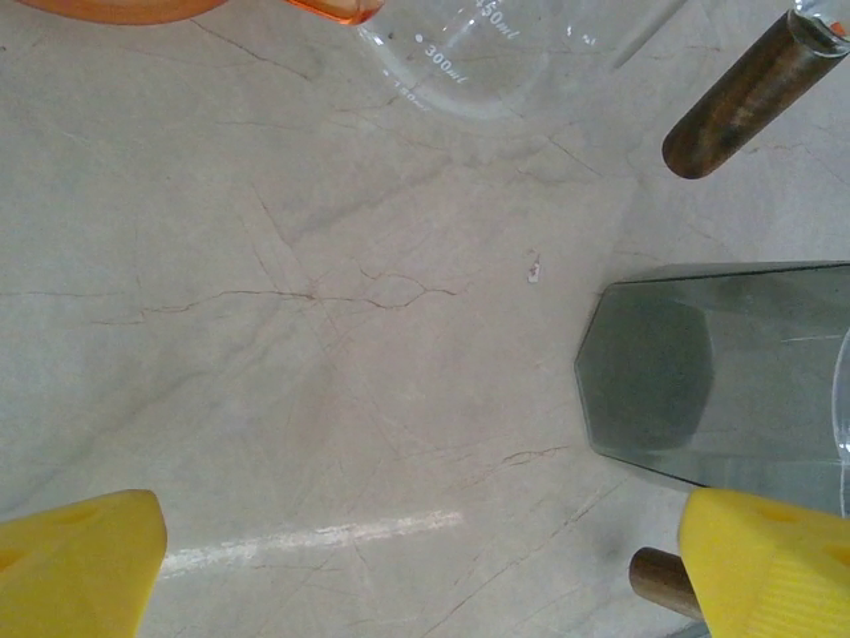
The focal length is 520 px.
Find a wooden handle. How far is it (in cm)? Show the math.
Position in the image: (747, 97)
Opposite edges: (730, 66), (779, 114)
Apparent size = sqrt((779 - 730)^2 + (114 - 66)^2) = 69 px
Physical size: about 2.0 cm
Distance from the camera = focal length * physical size / apparent size = 520 * 2.0 / 69 = 15.1 cm
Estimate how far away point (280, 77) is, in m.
0.156
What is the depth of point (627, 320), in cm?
20.0
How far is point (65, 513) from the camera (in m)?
0.080
